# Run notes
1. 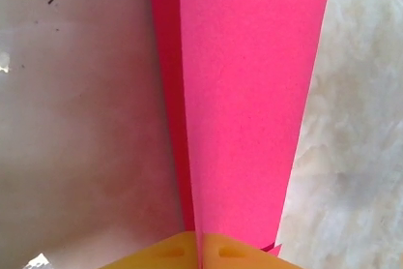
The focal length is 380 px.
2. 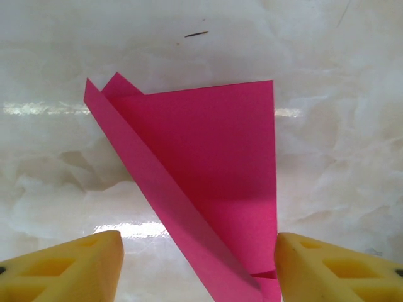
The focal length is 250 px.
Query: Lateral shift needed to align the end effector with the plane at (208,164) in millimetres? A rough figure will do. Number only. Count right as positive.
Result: 4
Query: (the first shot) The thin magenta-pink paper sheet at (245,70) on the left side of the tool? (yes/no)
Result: No.
